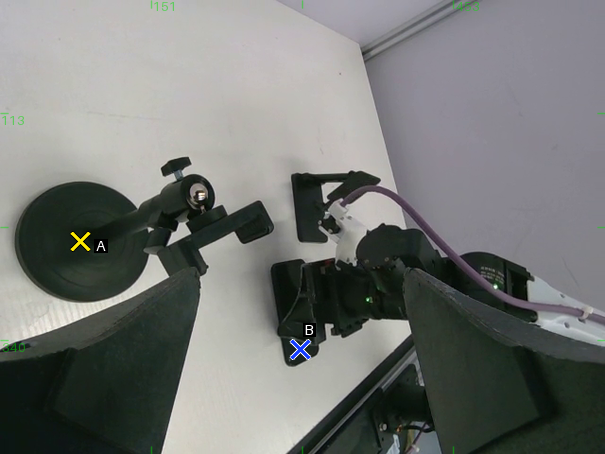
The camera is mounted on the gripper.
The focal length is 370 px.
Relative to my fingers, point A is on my left.
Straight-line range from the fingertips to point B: 40.3 centimeters.
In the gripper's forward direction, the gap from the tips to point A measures 11.9 centimeters.
